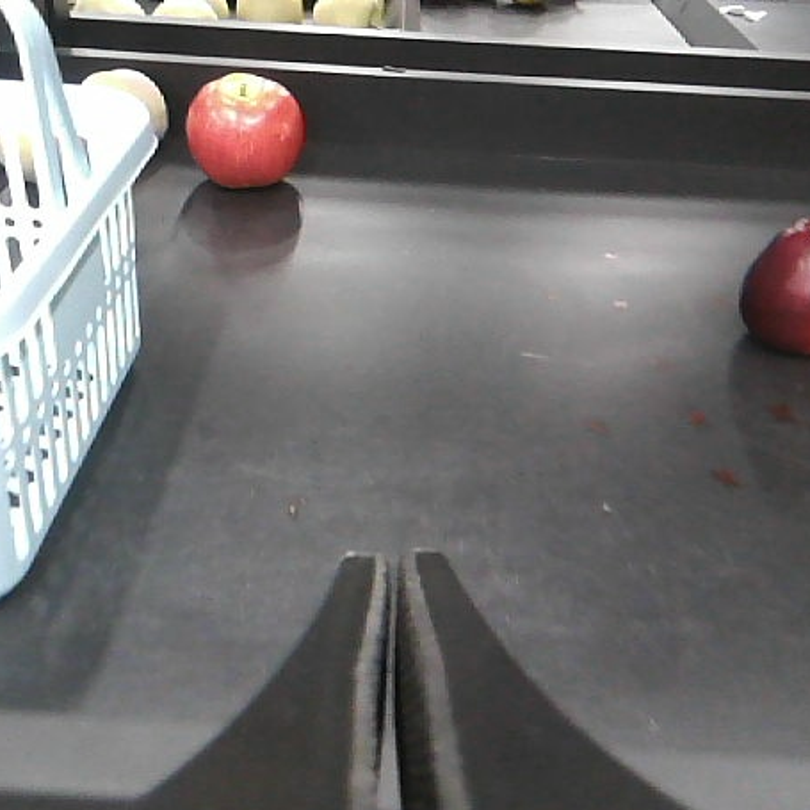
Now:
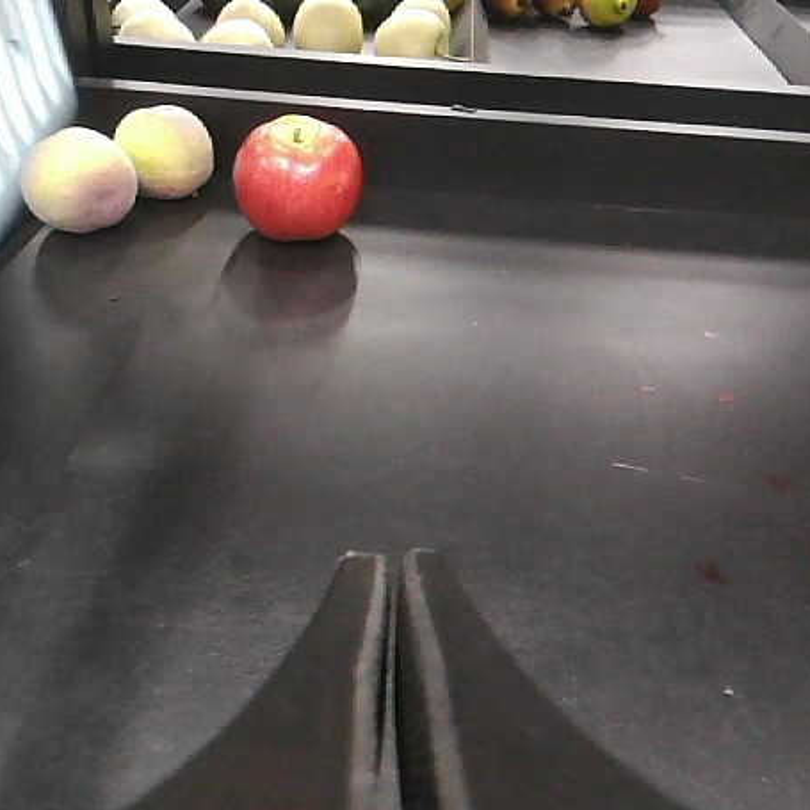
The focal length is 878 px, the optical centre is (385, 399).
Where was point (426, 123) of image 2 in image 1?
[359, 82]
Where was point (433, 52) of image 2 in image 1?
[367, 24]
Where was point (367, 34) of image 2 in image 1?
[307, 10]
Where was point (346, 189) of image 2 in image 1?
[289, 138]
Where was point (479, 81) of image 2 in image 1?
[407, 46]
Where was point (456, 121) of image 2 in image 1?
[387, 80]
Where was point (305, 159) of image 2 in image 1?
[251, 111]
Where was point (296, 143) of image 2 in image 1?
[242, 97]
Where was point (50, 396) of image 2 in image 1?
hidden
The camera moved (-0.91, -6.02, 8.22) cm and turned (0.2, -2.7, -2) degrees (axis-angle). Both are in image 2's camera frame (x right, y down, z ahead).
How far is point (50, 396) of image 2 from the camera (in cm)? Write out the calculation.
Match in image 1: hidden, so can't triangulate
Depth: about 52.6 cm
